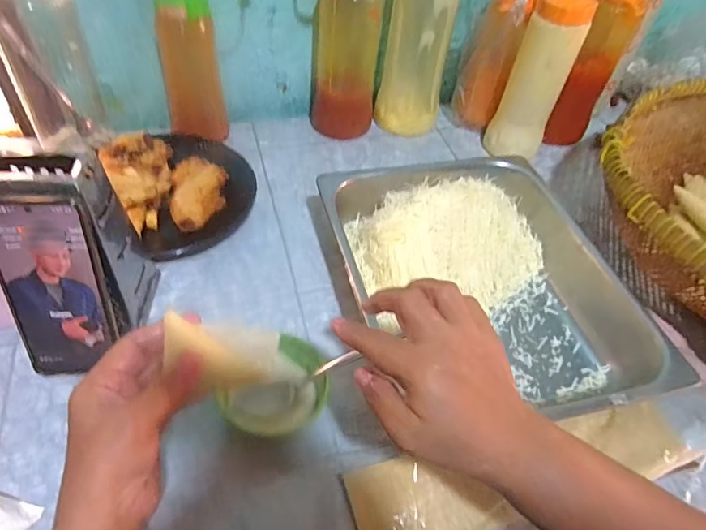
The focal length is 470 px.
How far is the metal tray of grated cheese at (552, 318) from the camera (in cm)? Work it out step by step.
Edges: (317, 180), (695, 380)
True span: about 44.4 cm
Span in the image = sqrt((695 - 317)^2 + (380 - 180)^2) = 428 px
Depth = focal length * true span / span in the image = 470 * 44.4 / 428 = 48.8 cm
